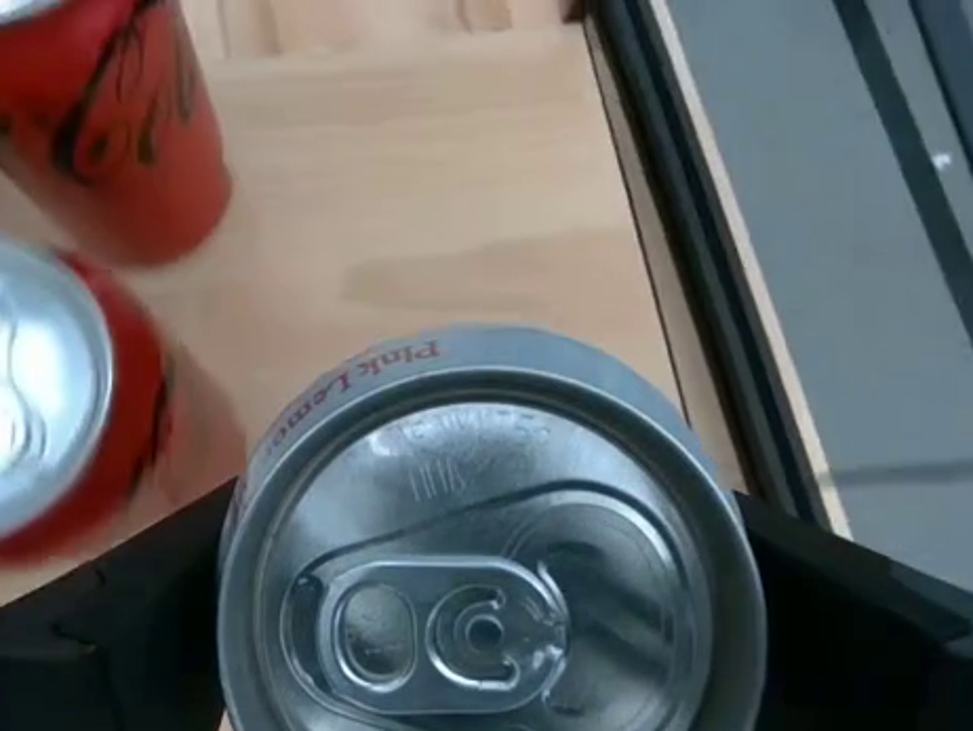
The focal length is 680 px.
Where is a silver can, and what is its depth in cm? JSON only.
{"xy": [487, 569], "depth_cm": 6.9}
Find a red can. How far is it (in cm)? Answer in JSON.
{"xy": [66, 74], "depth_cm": 15.1}
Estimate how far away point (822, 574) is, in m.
0.07
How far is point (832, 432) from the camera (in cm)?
121.4
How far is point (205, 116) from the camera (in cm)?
21.4
